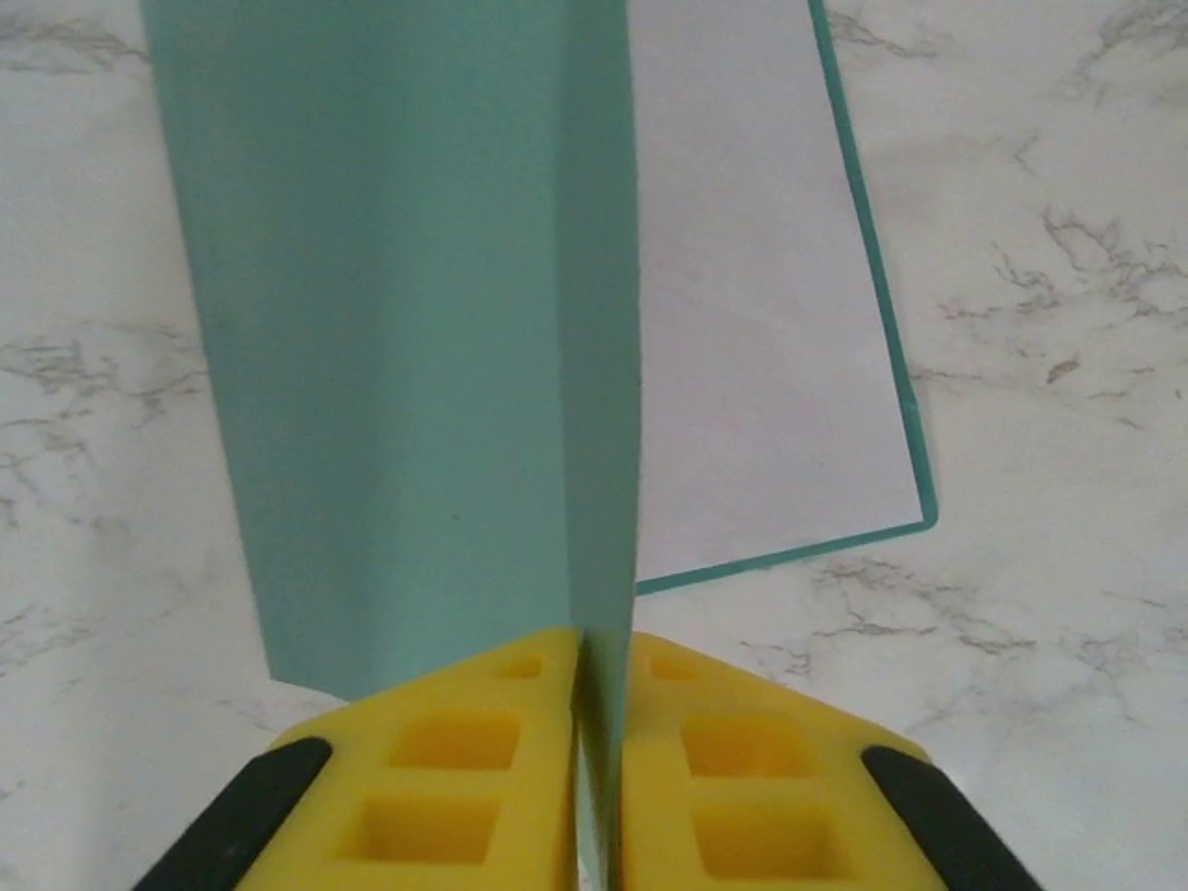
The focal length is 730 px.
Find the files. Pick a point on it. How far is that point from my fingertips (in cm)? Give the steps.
Where the fingertips would meet: pixel (598, 668), depth ≈ 9.5 cm
Files: pixel (760, 314), depth ≈ 27.4 cm
Ahead = object depth - fingertip depth = 27.4 - 9.5 = 17.9 cm
Right of the fingertips ≈ 6.3 cm
Down from the fingertips ≈ -7.8 cm
Distance = sqrt(ahead^2 + right^2 + down^2) = sqrt(17.9^2 + 6.3^2 + (-7.8)^2) = 20.5 cm
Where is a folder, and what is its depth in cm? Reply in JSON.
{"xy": [409, 335], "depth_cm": 25.8}
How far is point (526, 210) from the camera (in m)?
0.241
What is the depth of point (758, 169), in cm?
27.6
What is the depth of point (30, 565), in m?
0.258
